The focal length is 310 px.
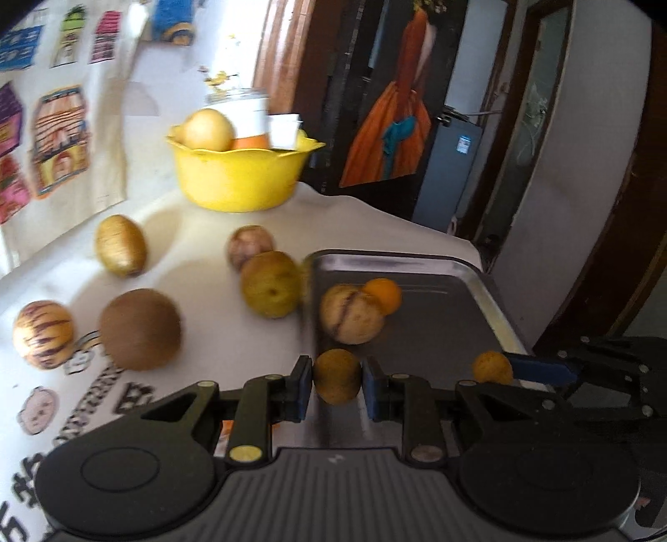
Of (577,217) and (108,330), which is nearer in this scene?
(108,330)

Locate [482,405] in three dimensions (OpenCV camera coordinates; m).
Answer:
(0.041, 0.033, 0.076)

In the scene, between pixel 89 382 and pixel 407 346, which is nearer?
pixel 89 382

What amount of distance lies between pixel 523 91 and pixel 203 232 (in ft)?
7.584

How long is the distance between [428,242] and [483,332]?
0.661 ft

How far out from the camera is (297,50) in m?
0.373

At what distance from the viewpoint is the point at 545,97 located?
148.1 cm

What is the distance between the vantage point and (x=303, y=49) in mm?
378

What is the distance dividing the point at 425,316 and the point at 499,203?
2153 mm

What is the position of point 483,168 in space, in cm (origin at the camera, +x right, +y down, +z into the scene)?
(108.3, -88.0, 196.3)

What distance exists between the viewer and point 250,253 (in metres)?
0.266

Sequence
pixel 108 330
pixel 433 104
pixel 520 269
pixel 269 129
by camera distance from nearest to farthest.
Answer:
1. pixel 108 330
2. pixel 269 129
3. pixel 433 104
4. pixel 520 269

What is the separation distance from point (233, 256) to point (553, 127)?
152.6 centimetres

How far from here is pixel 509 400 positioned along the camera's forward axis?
0.079m

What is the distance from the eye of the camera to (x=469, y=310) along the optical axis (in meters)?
0.291

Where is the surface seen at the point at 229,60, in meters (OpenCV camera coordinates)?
(-0.163, -0.350, 0.358)

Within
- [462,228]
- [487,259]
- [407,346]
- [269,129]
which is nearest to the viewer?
[407,346]

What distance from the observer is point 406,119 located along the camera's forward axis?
0.926 m

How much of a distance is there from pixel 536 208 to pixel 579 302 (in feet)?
2.166

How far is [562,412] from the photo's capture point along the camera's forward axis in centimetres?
6.4

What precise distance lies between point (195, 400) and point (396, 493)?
64 millimetres

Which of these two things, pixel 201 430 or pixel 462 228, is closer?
pixel 201 430
